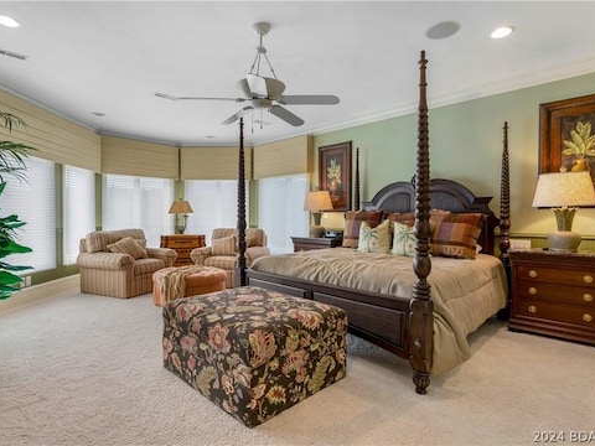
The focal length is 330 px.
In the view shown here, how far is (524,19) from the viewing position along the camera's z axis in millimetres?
2612

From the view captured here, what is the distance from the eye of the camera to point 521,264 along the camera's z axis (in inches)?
129

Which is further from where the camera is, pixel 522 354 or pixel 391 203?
pixel 391 203

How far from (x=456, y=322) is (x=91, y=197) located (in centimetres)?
594

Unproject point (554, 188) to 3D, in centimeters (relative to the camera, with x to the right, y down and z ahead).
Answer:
(236, -31, 306)

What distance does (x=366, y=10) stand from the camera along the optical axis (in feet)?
8.11

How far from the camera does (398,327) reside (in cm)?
230

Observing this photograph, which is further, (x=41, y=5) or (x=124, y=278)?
(x=124, y=278)

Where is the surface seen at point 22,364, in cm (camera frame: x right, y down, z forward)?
(-216, 111, 257)

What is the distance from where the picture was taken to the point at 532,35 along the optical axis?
285cm

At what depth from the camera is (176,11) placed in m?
2.45

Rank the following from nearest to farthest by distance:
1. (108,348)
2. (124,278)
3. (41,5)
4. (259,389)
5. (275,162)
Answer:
(259,389)
(41,5)
(108,348)
(124,278)
(275,162)

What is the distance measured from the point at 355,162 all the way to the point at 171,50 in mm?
3094

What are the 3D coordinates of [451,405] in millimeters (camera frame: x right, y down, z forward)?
(941, 1118, 2035)

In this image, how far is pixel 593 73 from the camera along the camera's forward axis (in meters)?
3.34

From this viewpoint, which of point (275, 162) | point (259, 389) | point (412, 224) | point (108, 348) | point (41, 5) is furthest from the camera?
point (275, 162)

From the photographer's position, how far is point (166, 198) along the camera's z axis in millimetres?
6884

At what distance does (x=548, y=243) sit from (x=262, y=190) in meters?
4.79

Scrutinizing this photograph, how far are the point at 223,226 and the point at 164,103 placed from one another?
3125 millimetres

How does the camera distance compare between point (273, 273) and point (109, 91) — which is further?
point (109, 91)

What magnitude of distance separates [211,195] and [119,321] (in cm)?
381

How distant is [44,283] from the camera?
4.67 m

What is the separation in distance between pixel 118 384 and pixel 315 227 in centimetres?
344
